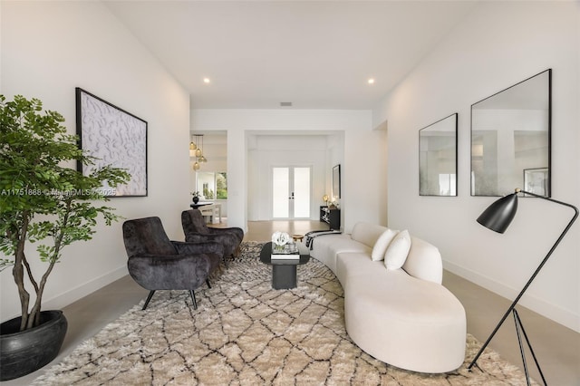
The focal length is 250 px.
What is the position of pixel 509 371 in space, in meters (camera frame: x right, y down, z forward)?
(1.37, 1.11, 1.56)

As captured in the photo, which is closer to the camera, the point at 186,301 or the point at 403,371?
the point at 403,371

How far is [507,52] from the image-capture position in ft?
8.58

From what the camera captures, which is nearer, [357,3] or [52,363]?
[52,363]

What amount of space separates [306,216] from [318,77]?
583 cm

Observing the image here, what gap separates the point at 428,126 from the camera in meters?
4.03

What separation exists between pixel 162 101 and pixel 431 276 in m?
4.53

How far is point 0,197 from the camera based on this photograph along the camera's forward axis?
1.24 m

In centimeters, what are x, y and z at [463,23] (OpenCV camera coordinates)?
(218, -213, 315)

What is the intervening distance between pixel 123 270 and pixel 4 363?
6.34 ft

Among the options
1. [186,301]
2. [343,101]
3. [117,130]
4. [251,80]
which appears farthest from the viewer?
[343,101]

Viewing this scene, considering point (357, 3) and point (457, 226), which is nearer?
point (357, 3)

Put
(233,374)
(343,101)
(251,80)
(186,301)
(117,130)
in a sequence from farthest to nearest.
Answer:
(343,101), (251,80), (117,130), (186,301), (233,374)

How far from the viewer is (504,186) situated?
8.51 feet

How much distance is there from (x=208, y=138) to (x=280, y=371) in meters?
9.37

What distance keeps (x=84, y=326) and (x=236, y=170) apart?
4.70 m

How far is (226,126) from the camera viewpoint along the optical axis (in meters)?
6.48

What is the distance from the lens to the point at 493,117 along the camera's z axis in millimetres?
2764

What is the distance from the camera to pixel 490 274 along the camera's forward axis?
2.81 metres

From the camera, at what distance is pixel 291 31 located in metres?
3.26

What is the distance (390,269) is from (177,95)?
4.66 meters

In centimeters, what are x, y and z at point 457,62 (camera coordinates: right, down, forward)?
(222, -174, 334)

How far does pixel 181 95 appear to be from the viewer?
495 cm
